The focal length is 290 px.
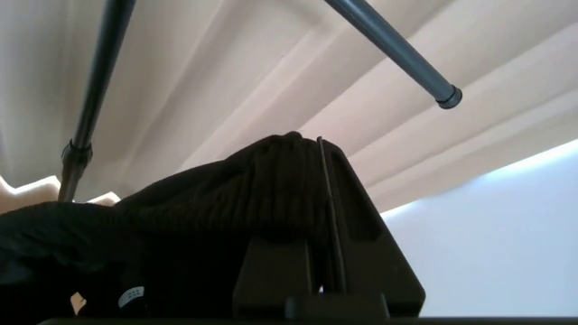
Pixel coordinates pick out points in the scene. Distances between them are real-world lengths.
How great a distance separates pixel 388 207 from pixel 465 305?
1.242 feet

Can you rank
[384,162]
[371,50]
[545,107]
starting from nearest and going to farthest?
[371,50], [545,107], [384,162]

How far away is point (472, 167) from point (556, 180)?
7.42 inches

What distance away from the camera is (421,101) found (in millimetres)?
640

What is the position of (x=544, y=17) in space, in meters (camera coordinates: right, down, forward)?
(0.419, -0.241, 0.473)

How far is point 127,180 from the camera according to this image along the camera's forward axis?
3.335 feet

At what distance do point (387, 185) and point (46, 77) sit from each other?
942 mm

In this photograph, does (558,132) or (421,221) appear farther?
(421,221)

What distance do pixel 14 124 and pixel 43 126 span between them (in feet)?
0.19

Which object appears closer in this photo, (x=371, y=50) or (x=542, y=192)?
(x=371, y=50)

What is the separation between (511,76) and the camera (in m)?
0.57

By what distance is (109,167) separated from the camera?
932 mm

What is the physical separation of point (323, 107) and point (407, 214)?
1.972ft

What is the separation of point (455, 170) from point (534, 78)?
348 millimetres

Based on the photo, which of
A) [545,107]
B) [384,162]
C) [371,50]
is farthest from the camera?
[384,162]

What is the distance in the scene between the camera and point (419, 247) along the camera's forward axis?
3.222 ft

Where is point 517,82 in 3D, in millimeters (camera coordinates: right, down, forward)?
(466, -167, 587)

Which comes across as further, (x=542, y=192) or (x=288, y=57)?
(x=542, y=192)

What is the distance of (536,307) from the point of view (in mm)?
713

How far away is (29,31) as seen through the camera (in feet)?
1.66

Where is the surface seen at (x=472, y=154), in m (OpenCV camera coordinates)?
(0.510, -0.028, 0.803)

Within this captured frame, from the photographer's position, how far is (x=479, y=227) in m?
0.86

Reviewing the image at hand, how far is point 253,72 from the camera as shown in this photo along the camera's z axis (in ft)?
1.90
